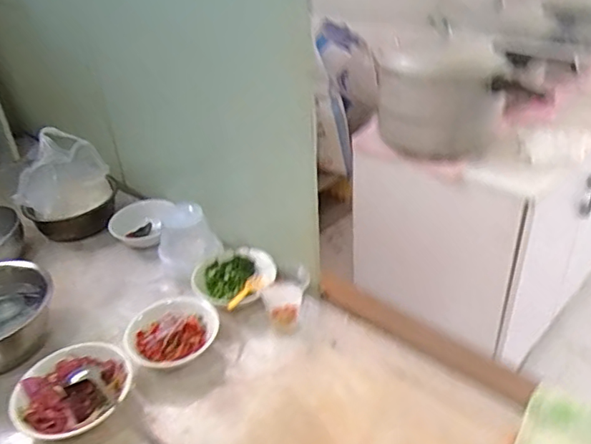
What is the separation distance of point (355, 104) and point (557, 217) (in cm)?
97.0

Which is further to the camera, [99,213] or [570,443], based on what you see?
[99,213]

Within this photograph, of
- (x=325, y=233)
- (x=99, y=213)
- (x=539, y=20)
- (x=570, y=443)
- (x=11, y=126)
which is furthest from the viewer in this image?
(x=325, y=233)

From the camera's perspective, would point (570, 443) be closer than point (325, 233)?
Yes

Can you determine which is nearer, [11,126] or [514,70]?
[514,70]

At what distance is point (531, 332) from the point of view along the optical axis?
1.560m

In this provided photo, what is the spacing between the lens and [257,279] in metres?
0.929

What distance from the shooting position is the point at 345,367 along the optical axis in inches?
31.57

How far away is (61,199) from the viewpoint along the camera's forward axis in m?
1.182

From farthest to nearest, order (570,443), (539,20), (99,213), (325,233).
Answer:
(325,233), (539,20), (99,213), (570,443)

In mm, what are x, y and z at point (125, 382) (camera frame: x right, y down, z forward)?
(-245, 231, 790)

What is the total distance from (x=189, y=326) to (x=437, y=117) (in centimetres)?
71.9

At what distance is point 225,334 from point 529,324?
99.6cm

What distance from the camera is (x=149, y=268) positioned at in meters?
1.038

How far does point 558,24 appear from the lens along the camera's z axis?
1.434 metres

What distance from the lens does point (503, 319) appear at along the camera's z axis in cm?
126.9

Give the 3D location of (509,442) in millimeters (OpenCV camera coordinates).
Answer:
(268, 276, 687)

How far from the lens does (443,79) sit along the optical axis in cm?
119.7

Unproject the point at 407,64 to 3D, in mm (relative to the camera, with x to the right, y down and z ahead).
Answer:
(253, -355, 1240)

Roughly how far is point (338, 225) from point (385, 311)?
4.304 feet

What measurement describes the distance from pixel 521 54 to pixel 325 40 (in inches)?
35.92

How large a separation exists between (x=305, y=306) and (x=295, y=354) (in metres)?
0.090

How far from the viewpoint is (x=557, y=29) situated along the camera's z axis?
1438 millimetres
